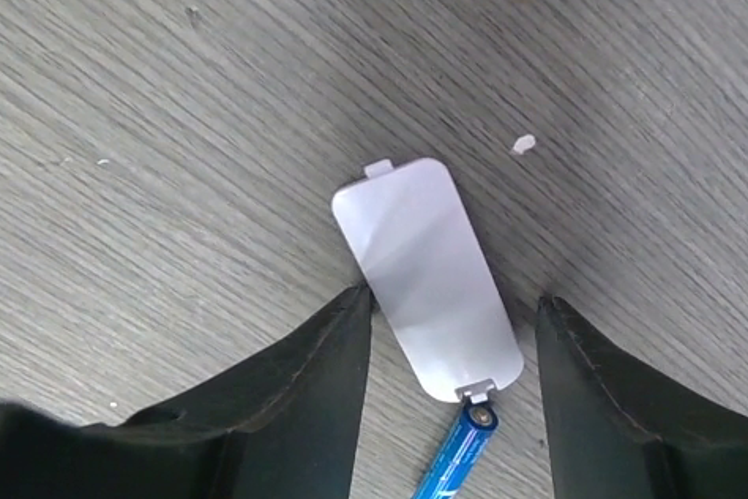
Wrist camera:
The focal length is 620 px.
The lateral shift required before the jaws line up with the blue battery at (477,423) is seven millimetres right.
